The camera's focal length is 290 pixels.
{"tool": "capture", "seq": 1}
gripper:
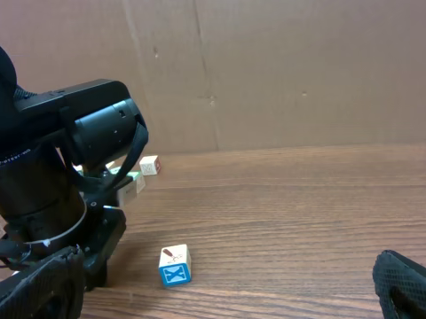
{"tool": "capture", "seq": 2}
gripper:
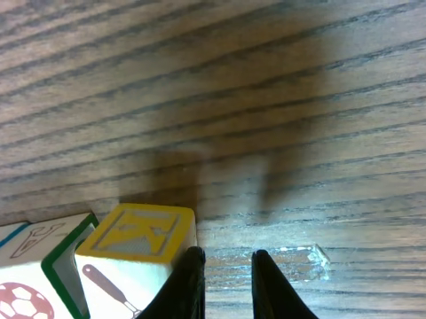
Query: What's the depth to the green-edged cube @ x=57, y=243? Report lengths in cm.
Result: 10.1
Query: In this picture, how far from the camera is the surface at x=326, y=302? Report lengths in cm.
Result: 11.6
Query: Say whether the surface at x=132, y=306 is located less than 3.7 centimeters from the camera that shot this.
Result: no
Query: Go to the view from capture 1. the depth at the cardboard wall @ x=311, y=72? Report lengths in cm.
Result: 54.0
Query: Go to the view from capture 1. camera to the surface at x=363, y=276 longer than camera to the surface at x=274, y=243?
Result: no
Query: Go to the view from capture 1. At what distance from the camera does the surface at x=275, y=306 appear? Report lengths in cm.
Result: 28.0
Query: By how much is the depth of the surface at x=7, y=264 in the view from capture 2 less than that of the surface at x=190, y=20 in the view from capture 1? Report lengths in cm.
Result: 45.4
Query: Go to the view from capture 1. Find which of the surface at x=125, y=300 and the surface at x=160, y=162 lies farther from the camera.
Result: surface at x=160, y=162
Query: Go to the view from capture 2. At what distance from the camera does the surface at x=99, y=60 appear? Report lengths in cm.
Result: 9.3
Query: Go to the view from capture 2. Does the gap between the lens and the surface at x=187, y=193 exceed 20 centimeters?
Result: no
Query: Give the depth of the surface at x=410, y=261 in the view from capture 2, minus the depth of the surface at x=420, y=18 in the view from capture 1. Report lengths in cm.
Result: -35.7
